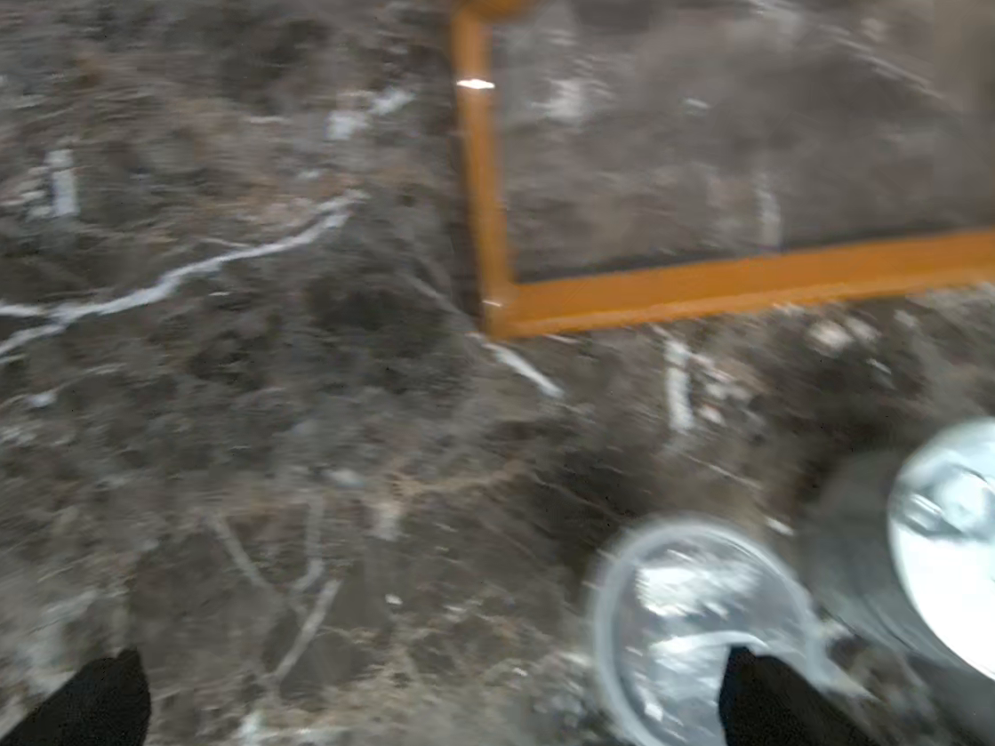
What's the remaining forward stroke to the can at (980, 546) (cm)?
7.8 centimeters
Check: the can at (980, 546) lies to the left of the end effector?
no
